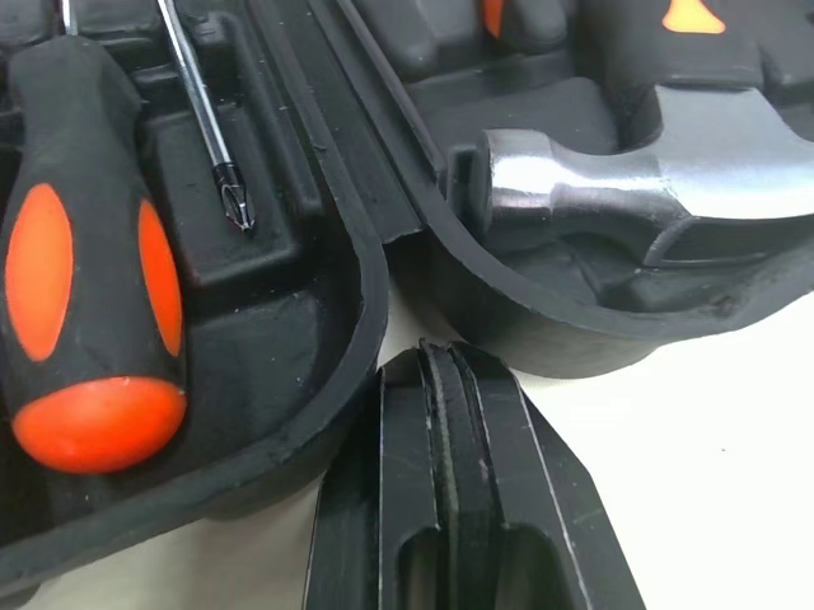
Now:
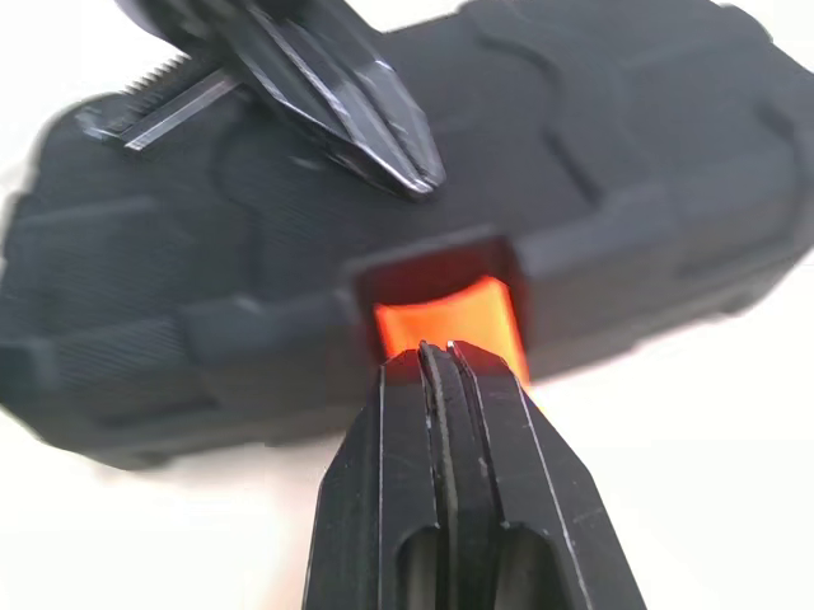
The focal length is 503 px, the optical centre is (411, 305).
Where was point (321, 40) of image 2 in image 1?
out of view
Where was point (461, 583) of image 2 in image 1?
on the gripper
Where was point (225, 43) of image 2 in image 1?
out of view
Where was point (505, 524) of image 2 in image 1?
on the gripper
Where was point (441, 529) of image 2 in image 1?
on the gripper
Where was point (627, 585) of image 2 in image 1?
on the gripper
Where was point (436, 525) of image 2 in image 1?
on the gripper
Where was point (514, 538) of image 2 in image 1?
on the gripper
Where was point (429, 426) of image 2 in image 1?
on the gripper
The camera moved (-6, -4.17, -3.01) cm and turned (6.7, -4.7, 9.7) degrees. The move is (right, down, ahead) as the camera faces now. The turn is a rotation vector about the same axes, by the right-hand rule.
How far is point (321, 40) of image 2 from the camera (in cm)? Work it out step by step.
Same point in image 1: out of view, so can't triangulate
Depth ≈ 12.2 cm
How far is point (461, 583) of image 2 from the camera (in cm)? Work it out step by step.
Same point in image 1: it moves with the camera, so can't triangulate
Depth ≈ 5.7 cm
